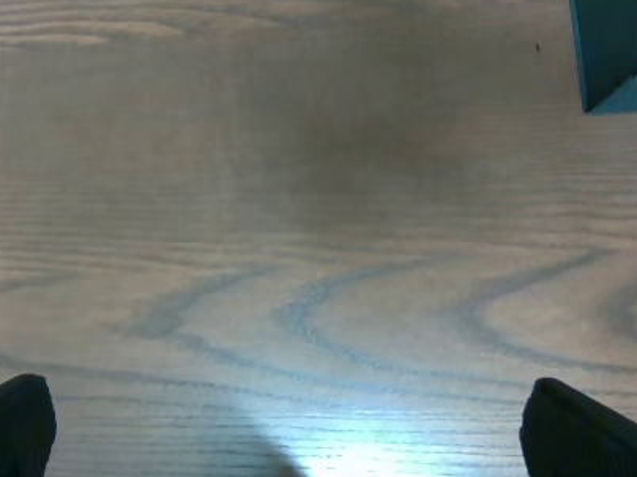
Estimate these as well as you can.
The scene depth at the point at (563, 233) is 34.4 centimeters.
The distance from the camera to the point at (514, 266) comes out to 34.2 centimeters.
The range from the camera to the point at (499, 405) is 33.2 centimeters.
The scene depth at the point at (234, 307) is 34.8 centimeters.
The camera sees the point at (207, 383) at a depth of 34.2 centimeters.
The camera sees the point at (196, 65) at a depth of 37.3 centimeters.
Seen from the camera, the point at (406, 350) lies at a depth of 33.8 centimeters.
